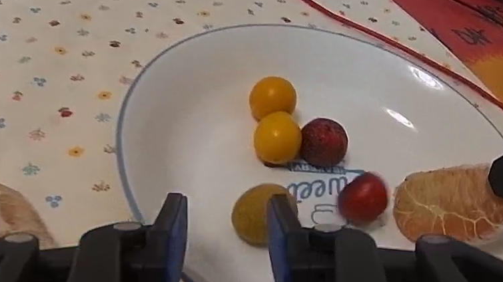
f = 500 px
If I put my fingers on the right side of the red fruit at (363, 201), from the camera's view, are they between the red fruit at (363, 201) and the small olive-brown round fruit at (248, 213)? No.
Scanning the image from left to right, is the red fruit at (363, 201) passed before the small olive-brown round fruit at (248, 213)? No.
